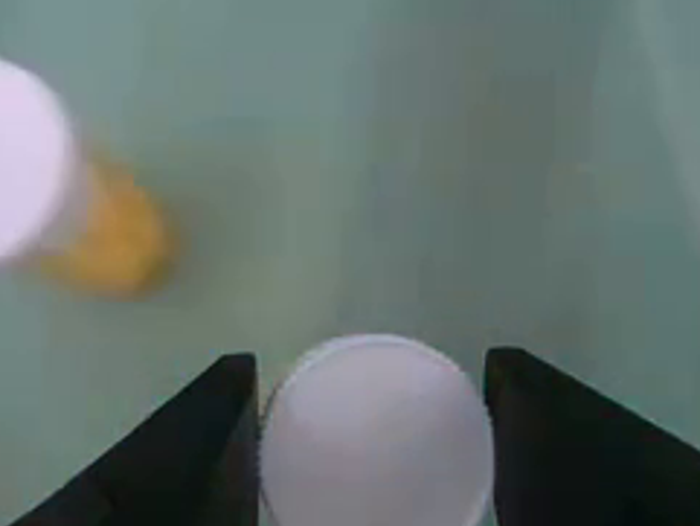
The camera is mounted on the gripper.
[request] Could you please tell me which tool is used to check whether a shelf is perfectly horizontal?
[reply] A spirit level
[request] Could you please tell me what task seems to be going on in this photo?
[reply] The gripper seems to be grasping or handling a round, white-topped object.
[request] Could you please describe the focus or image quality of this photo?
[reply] The image is blurry and low in detail.
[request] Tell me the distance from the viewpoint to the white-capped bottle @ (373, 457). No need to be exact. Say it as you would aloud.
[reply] Four inches
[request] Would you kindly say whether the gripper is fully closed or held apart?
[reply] Held apart, around an object
